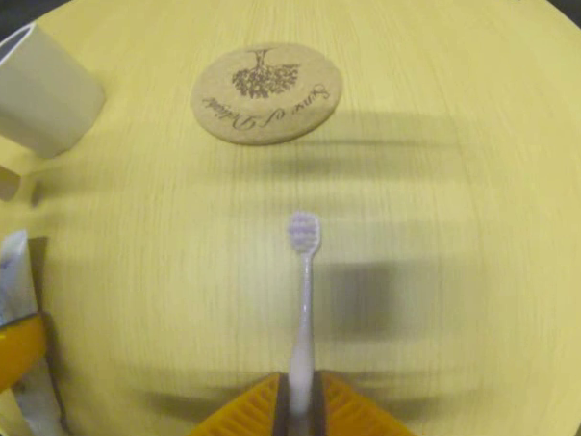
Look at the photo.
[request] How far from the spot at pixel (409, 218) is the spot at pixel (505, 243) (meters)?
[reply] 0.06 meters
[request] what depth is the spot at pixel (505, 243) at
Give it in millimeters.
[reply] 150 millimeters
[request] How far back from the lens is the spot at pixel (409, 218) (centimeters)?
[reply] 16 centimeters
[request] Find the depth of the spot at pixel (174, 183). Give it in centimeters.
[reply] 17 centimeters
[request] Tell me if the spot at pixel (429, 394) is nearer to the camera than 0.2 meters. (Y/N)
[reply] Y
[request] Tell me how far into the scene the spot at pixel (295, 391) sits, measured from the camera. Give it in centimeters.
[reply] 13 centimeters
